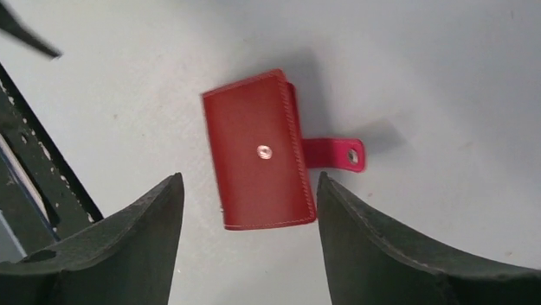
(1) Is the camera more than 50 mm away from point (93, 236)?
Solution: Yes.
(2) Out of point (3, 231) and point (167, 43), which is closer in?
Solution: Point (167, 43).
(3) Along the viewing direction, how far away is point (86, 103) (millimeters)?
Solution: 351 mm.
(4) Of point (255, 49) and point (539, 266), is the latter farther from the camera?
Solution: No.
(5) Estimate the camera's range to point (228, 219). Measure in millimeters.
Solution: 272 mm.
